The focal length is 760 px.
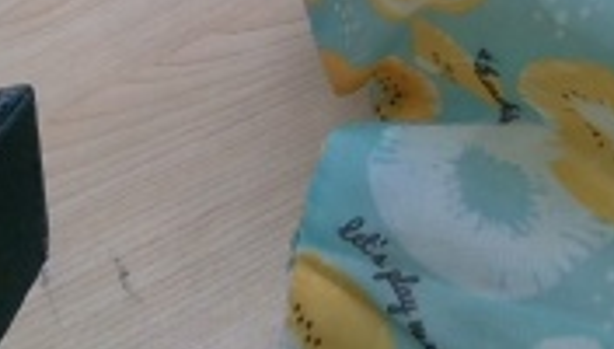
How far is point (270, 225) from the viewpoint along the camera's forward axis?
22.1cm

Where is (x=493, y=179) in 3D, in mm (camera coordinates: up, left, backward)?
(-1, -37, -152)

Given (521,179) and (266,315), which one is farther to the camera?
(266,315)

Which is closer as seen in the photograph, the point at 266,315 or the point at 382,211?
the point at 382,211

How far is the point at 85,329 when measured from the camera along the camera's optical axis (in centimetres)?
21.1

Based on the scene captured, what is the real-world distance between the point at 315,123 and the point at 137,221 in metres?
0.061

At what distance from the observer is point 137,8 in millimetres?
267

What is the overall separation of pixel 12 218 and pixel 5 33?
0.202 m

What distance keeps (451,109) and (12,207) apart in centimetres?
10.8

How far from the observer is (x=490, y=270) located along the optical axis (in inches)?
5.62

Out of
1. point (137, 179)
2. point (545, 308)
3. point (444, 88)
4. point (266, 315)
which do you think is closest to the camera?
point (545, 308)

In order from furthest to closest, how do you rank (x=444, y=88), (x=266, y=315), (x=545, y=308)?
(x=266, y=315)
(x=444, y=88)
(x=545, y=308)

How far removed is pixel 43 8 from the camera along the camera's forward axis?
0.272m

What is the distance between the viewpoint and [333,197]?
155 mm

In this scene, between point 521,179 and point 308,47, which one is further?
point 308,47

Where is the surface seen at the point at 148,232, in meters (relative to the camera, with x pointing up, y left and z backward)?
(-0.016, 0.047, -0.224)

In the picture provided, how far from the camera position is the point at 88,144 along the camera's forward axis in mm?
241

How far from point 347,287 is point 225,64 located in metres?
0.121

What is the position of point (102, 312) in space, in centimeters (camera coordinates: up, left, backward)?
(-3.8, 5.7, -21.3)

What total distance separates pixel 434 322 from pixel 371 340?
0.013 metres

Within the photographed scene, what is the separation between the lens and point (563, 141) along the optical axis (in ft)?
0.512

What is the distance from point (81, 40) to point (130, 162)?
5.7cm

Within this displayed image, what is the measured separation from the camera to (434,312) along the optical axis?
0.470 feet
